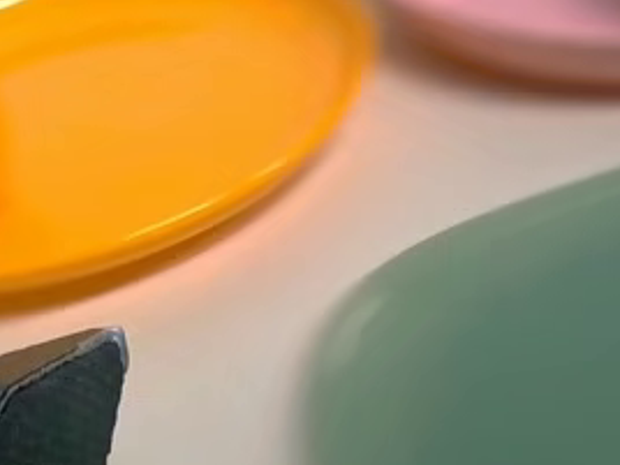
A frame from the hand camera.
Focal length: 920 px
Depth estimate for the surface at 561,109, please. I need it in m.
about 0.273 m
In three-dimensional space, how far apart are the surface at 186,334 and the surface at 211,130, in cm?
about 8.9 cm
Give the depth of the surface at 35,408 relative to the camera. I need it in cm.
about 7.8 cm
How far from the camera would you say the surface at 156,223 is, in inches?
about 8.8 in
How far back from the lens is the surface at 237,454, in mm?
about 183 mm
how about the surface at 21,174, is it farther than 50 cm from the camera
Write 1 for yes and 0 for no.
0
